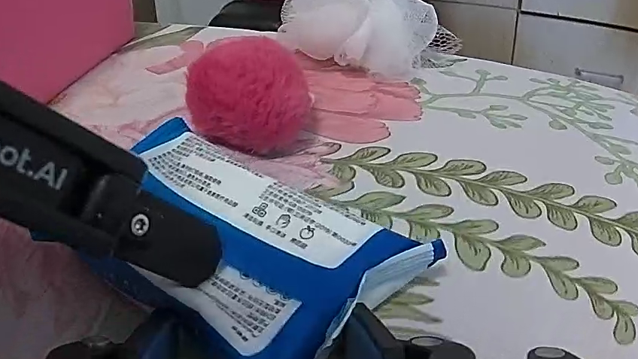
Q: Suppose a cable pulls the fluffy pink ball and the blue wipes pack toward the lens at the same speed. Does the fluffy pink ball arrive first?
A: no
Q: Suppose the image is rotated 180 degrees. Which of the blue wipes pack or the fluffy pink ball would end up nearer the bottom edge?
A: the fluffy pink ball
